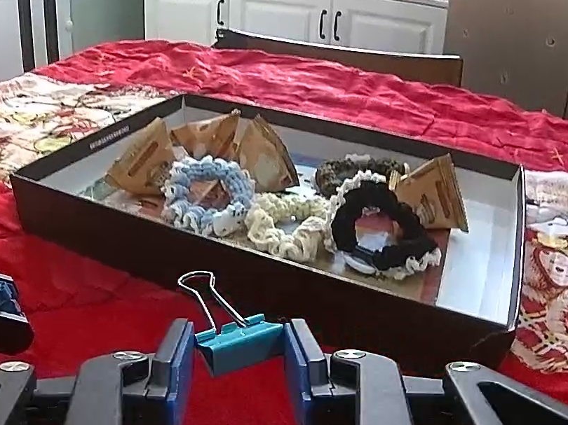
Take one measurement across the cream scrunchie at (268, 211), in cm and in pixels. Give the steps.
True span ≈ 4.9 cm
Edge pixels: (248, 212), (325, 233)
Apparent span = √((325 − 248)² + (233 − 212)²) = 80 px
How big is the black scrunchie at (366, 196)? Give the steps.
True span ≈ 5.4 cm
Edge pixels: (349, 190), (399, 267)
Apparent span = √((399 − 349)² + (267 − 190)²) = 92 px
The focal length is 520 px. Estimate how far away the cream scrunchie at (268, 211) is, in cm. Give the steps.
Depth = focal length × true span / apparent span = 520 × 4.9 / 80 = 31.9 cm
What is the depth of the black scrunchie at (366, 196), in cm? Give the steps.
Depth = focal length × true span / apparent span = 520 × 5.4 / 92 = 30.5 cm
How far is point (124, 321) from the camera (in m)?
0.27
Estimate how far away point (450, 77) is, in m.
0.80
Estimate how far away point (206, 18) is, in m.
2.12
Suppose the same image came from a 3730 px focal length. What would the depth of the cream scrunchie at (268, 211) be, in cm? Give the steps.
Depth = focal length × true span / apparent span = 3730 × 4.9 / 80 = 228.5 cm
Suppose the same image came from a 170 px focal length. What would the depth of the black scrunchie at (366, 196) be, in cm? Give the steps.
Depth = focal length × true span / apparent span = 170 × 5.4 / 92 = 10.0 cm
